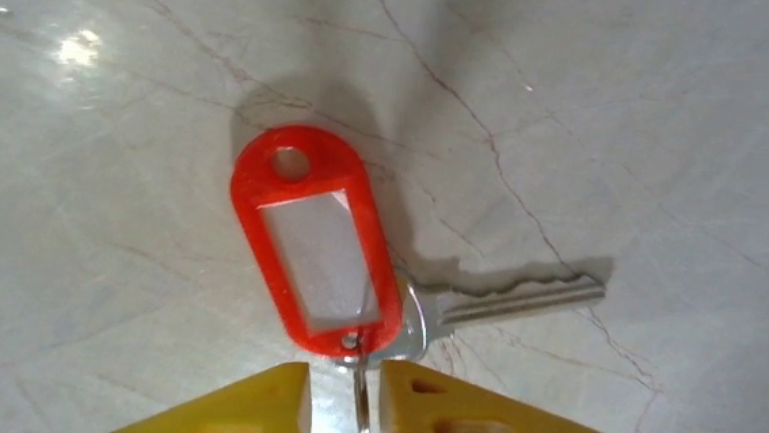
- Suppose the bright red oval tag @ x=316, y=236 and the key blade trade spots. Would the bright red oval tag @ x=316, y=236 then be the one farther left in the image?
- no
- Which of the bright red oval tag @ x=316, y=236 or the key blade does not have the other one to its right, from the camera's view?
- the key blade
